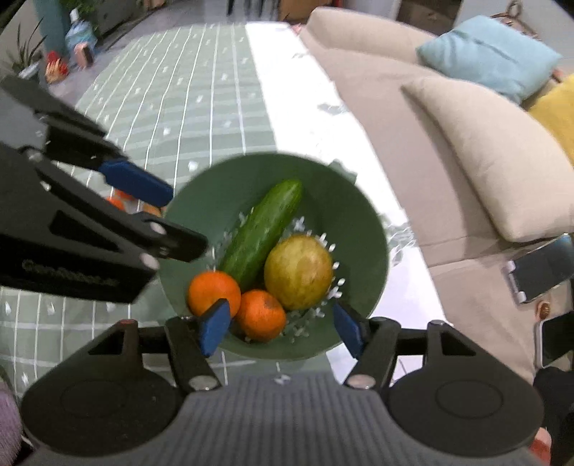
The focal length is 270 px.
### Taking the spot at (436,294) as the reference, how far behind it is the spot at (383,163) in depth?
10.3cm

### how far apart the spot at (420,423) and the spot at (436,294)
28.7cm

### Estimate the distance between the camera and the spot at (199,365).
6.3cm

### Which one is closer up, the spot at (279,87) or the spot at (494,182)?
the spot at (494,182)

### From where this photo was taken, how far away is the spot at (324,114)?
42.8cm

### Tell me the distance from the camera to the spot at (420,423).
3.9cm

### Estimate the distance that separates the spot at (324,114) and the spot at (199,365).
45.4cm

